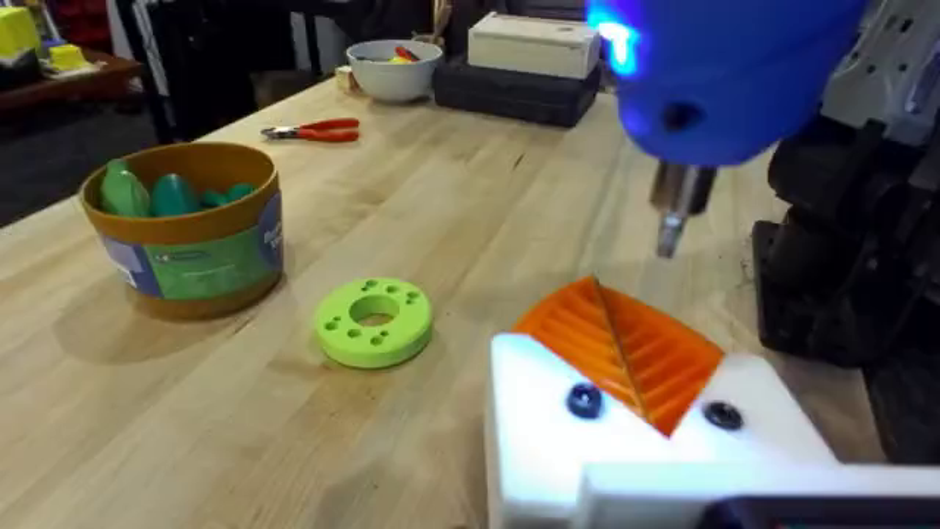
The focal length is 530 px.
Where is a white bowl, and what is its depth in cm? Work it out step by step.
Position in the image: (397, 83)
Opposite edges: (353, 71), (432, 71)
Apparent size = 432 - 353 = 79 px
Real size: about 12.2 cm
Depth = focal length * real size / apparent size = 530 * 12.2 / 79 = 81.8 cm
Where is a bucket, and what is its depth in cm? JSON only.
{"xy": [197, 262], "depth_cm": 38.8}
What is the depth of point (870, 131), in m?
0.343
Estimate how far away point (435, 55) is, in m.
0.873
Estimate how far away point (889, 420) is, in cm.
34.5
